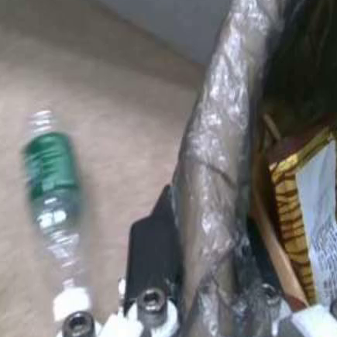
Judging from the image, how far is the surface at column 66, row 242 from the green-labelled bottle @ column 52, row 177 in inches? 2.2
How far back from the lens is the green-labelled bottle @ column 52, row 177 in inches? 16.3
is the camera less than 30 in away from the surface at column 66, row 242 Yes
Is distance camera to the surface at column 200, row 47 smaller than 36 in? Yes
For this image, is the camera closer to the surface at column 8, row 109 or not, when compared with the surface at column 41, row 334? No
